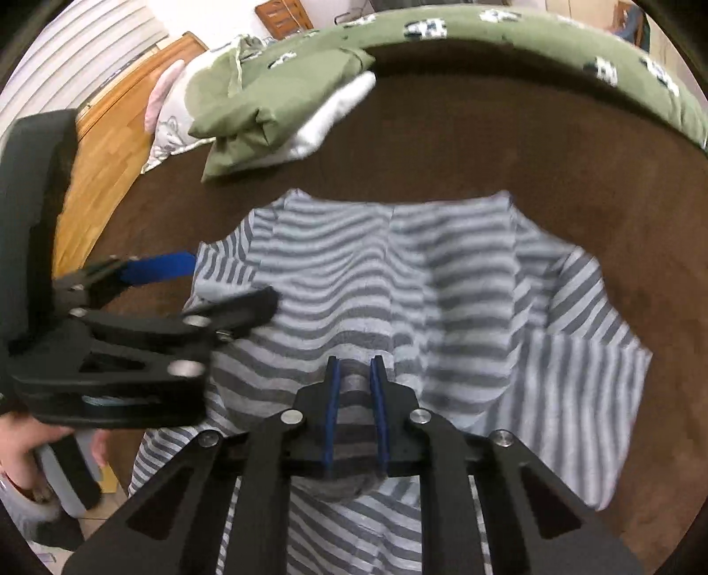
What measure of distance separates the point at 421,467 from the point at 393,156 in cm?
36.0

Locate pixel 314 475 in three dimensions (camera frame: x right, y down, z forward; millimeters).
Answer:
(-11, 48, 65)

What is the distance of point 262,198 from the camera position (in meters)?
0.39

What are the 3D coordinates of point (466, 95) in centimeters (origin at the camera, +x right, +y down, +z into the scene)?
(19.3, -35.0, 35.7)

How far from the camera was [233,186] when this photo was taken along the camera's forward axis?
44.2 centimetres

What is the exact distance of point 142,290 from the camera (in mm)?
416

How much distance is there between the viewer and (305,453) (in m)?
0.07

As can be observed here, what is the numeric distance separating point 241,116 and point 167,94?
697 mm

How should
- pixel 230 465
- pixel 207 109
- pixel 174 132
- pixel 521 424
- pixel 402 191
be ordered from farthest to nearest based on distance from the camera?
pixel 174 132, pixel 207 109, pixel 402 191, pixel 521 424, pixel 230 465

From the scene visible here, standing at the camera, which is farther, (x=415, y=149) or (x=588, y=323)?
(x=415, y=149)

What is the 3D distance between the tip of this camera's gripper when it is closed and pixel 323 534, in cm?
15.1

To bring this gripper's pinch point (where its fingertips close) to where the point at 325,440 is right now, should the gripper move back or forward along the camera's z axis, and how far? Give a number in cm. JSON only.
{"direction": "back", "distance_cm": 5.8}

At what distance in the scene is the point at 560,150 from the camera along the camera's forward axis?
254 millimetres

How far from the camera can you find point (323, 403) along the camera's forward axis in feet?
0.29

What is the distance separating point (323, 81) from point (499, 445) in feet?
1.53

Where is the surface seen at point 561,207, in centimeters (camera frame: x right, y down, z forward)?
(22.4, -9.8, 22.7)

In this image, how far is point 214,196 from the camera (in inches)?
17.90

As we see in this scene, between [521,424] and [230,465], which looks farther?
[521,424]

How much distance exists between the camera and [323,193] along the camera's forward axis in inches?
13.47

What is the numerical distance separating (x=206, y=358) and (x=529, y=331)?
0.21 meters

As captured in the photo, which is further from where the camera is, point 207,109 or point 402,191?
point 207,109

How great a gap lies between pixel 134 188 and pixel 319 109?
3.097 ft

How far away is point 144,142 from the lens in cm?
78.1

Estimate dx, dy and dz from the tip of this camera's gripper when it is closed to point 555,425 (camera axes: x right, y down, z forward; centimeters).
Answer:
(14.4, 5.5, 1.7)

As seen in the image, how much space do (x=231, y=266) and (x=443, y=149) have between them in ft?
1.00

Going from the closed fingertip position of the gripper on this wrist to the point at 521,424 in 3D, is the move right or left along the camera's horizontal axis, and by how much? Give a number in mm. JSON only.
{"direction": "right", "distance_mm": 117}

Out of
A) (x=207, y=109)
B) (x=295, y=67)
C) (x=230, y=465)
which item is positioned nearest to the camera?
(x=230, y=465)
